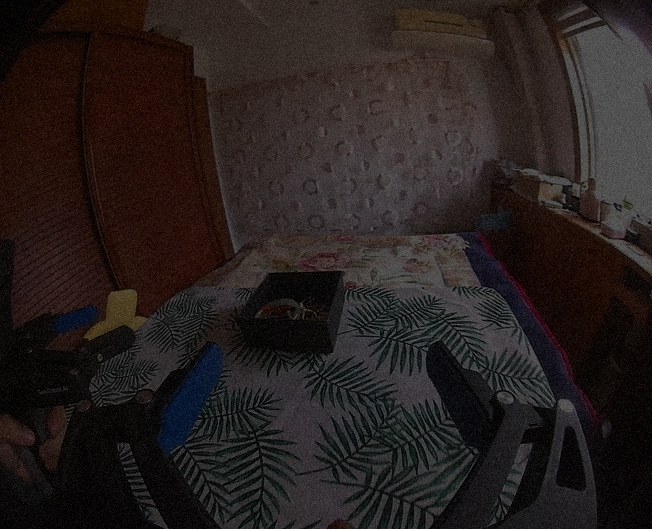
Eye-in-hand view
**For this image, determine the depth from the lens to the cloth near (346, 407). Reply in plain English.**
The camera sees the cloth near (346, 407) at a depth of 238 mm.

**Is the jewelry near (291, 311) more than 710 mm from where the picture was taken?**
no

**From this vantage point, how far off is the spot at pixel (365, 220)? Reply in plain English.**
The spot at pixel (365, 220) sits 2140 mm from the camera.

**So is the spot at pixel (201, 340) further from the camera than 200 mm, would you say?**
yes

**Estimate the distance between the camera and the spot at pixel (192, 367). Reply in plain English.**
The spot at pixel (192, 367) appears at a camera distance of 85 mm.

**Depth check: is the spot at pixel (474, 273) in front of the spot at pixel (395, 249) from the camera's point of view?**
yes

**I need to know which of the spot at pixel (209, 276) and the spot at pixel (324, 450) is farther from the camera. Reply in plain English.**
Of the spot at pixel (209, 276) and the spot at pixel (324, 450), the one with the larger depth is the spot at pixel (209, 276).

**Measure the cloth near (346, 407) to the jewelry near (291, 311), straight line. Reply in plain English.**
Measured point to point, the cloth near (346, 407) and the jewelry near (291, 311) are 166 mm apart.

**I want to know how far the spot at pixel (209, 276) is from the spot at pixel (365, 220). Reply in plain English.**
The distance from the spot at pixel (209, 276) to the spot at pixel (365, 220) is 1435 mm.

